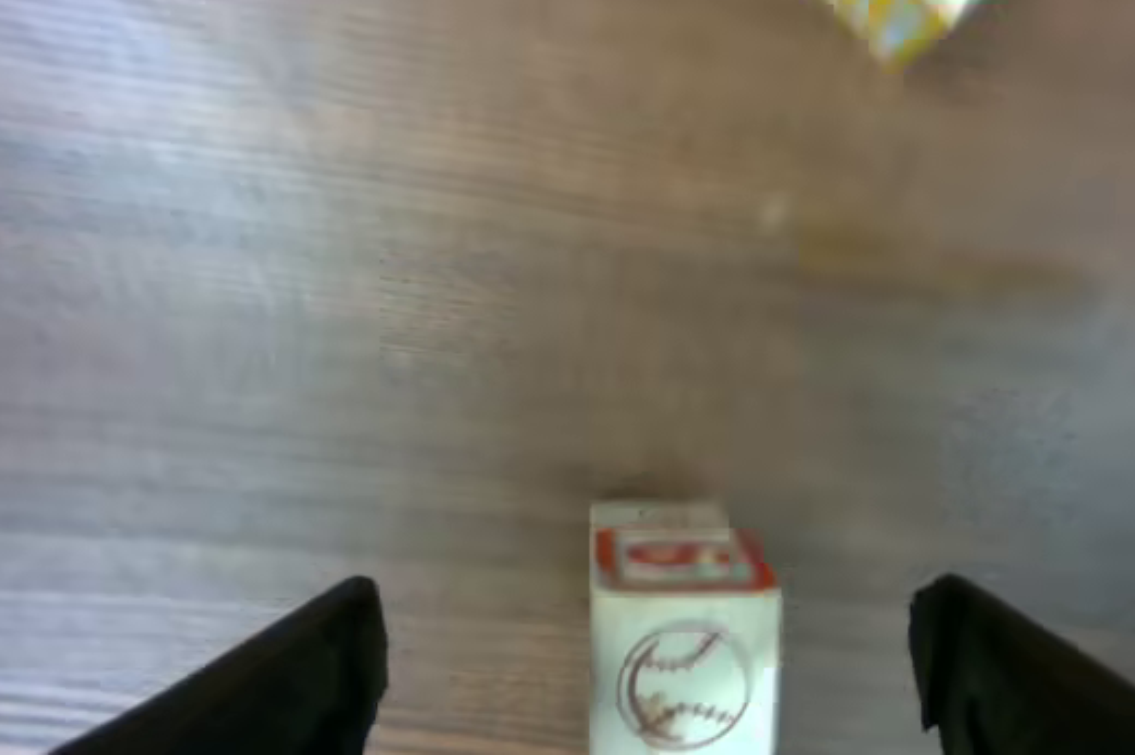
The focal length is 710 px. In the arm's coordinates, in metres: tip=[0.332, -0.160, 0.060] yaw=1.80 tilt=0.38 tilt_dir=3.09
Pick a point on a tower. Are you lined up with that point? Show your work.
Tower: pixel (682, 644)
Where the gripper would land: (645, 577)
Error right in the picture ≈ 0.005 m
Error up in the picture ≈ -0.009 m
Picture right, in the arm's axes = (cos(yaw), sin(yaw)) = (cos(1.80), sin(1.80)) = (-0.227, 0.974)
Picture up, in the arm's axes = (-sin(yaw), cos(yaw)) = (-0.974, -0.227)
Move = error right × picture right + error up × picture up = 0.005 × (-0.227, 0.974) + (-0.009) × (-0.974, -0.227) = (0.008, 0.007) m
New position = tip + move = (0.332, -0.160) + (0.008, 0.007) = (0.340, -0.153) m
Length of the move = √(0.008² + 0.007²) = 0.011 m
Lined up (within 0.02 m)? 0.011 < 0.02, so yes
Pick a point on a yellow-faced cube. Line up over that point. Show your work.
Yellow-faced cube: pixel (900, 3)
Where the gripper would land: (645, 577)
Error right in the picture ≈ 0.053 m
Error up in the picture ≈ 0.101 m
Picture right, in the arm's axes = (cos(yaw), sin(yaw)) = (cos(1.80), sin(1.80)) = (-0.227, 0.974)
Picture up, in the arm's axes = (-sin(yaw), cos(yaw)) = (-0.974, -0.227)
Move = error right × picture right + error up × picture up = 0.053 × (-0.227, 0.974) + 0.101 × (-0.974, -0.227) = (-0.110, 0.029) m
New position = tip + move = (0.332, -0.160) + (-0.110, 0.029) = (0.222, -0.131) m
Length of the move = √((-0.110)² + 0.029²) = 0.114 m
Lined up already (within 0.02 m)? 0.114 ≥ 0.02, so no
